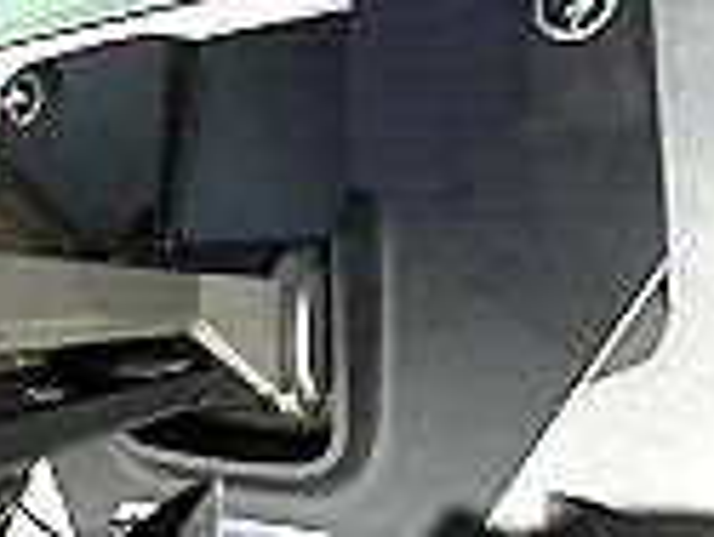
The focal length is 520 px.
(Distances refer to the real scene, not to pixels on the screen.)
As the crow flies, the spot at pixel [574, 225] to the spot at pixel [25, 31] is 896mm.
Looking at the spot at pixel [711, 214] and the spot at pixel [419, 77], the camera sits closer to the spot at pixel [419, 77].
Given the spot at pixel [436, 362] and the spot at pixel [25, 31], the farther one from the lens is the spot at pixel [25, 31].
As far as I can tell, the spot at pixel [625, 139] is 397mm from the camera.
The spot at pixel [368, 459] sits 403mm from the camera.
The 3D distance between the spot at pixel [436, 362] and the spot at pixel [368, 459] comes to 92mm.
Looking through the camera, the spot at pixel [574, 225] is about 400mm away.
